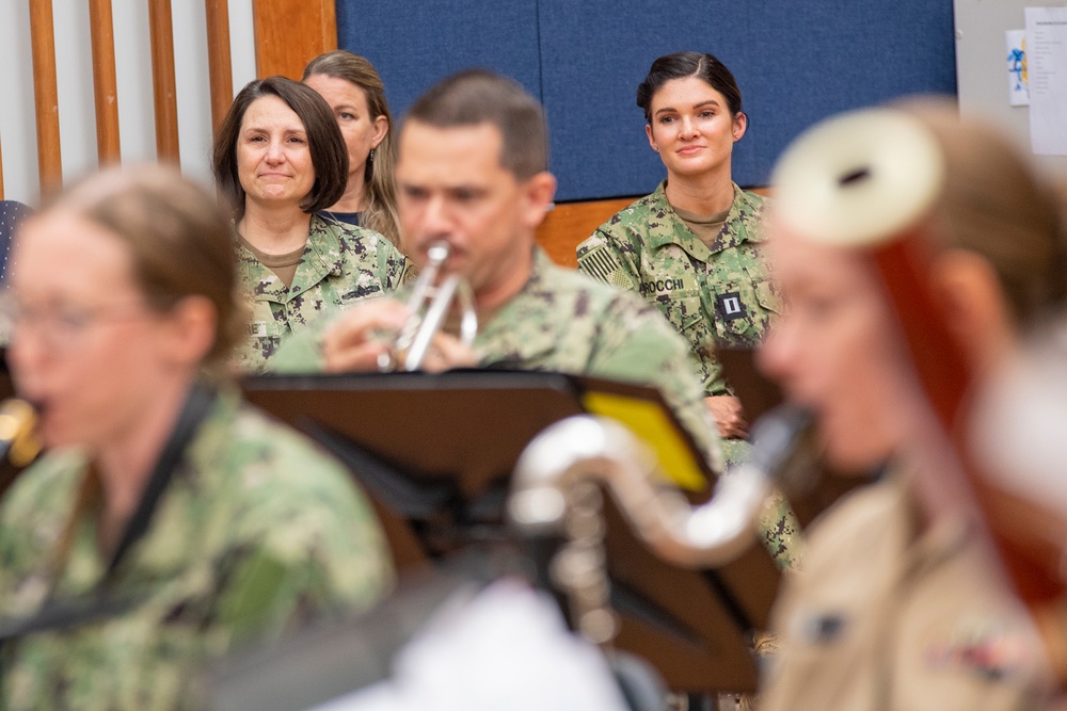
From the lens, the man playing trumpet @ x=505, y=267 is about 2.59 m away.
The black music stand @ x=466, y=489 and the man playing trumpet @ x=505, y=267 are 0.54 m apart.
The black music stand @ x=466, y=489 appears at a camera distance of 2.11 m.
